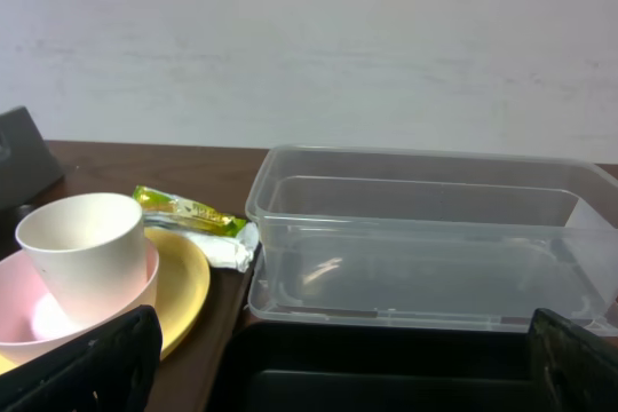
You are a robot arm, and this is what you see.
Input: Tool tip moves 64mm along its heading. Still short of the white cup afterwards? Write 1 for yes and 0 for no.
Output: 1
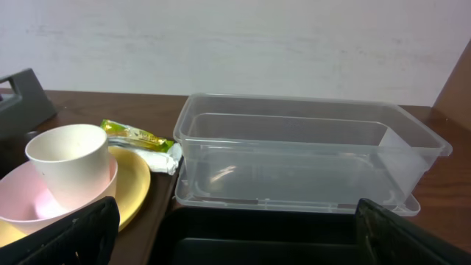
Input: Tool tip moves 100mm along its heading. Still short of the white cup afterwards? Write 1 for yes and 0 for no.
Output: 1
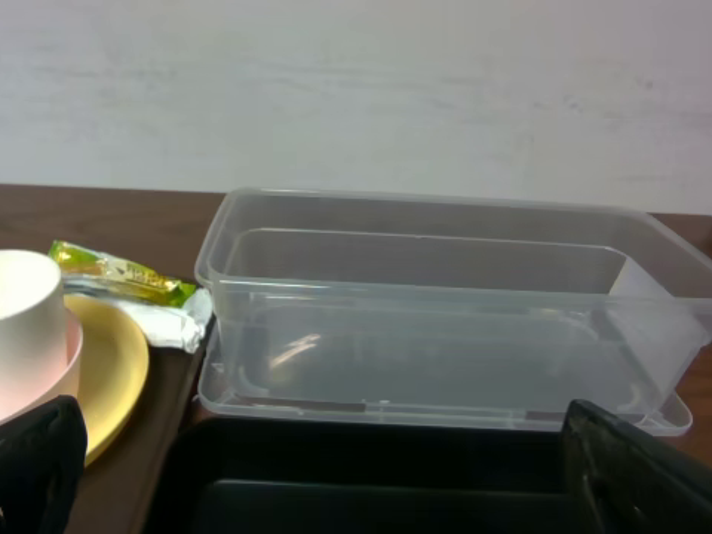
Input: Tool tip moves 80mm along its heading. Still short of the white cup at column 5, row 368 afterwards? Write 1 for yes and 0 for no.
Output: 1
